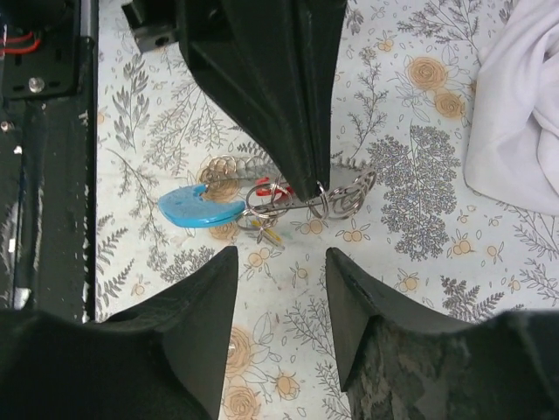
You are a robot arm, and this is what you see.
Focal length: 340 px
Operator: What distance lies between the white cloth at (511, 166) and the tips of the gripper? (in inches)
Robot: From the end effector fingertips to the white cloth it is 9.9 in.
